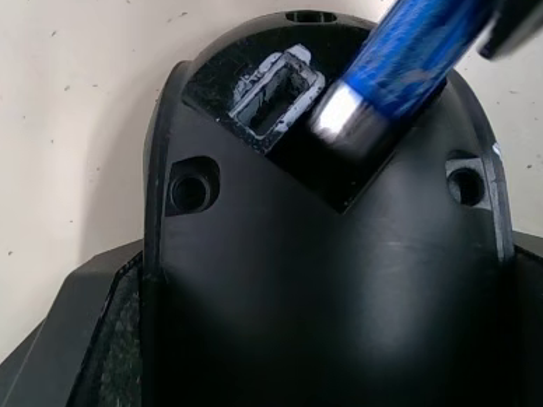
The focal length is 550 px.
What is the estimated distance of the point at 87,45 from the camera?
0.117 meters

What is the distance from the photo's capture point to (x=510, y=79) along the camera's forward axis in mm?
115

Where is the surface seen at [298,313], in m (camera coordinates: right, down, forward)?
(0.004, 0.016, 0.079)

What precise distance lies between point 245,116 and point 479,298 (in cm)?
4.4

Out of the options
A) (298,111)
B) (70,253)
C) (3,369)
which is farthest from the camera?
(70,253)

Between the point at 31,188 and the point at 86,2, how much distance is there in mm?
43

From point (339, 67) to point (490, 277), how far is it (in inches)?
1.55

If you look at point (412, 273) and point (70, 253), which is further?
point (70, 253)

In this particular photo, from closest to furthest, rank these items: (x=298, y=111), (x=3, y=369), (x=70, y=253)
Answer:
(x=3, y=369)
(x=298, y=111)
(x=70, y=253)

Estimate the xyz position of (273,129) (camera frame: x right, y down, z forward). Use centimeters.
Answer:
(0.0, -1.1, 8.5)

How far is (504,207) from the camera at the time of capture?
86 millimetres

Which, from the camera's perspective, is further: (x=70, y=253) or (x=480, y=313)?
(x=70, y=253)

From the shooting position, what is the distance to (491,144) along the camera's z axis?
87 millimetres

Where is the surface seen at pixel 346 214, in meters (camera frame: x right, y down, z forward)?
(0.011, 0.002, 0.081)

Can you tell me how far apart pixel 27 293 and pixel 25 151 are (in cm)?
2.9

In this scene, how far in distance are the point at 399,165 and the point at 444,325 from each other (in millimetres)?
24

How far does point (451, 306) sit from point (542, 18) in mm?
42

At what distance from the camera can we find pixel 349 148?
82mm

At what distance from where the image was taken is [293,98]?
0.281 feet

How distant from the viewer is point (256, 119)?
0.280ft

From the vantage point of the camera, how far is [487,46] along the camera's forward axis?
8.5 centimetres

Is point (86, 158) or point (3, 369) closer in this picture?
point (3, 369)

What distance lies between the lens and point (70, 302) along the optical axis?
0.237 feet
